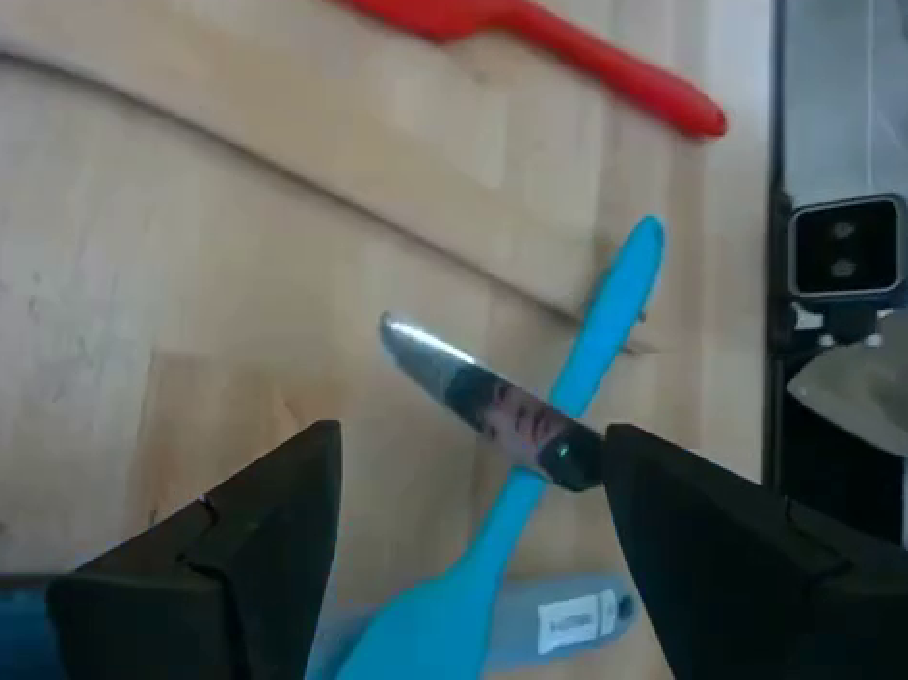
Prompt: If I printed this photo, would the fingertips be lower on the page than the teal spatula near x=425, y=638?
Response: no

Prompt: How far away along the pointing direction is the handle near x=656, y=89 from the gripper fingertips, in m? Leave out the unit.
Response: 0.145

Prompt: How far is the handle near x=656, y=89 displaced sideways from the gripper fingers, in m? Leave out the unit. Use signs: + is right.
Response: 0.075

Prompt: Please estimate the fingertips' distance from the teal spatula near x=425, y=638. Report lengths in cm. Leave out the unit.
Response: 4.4

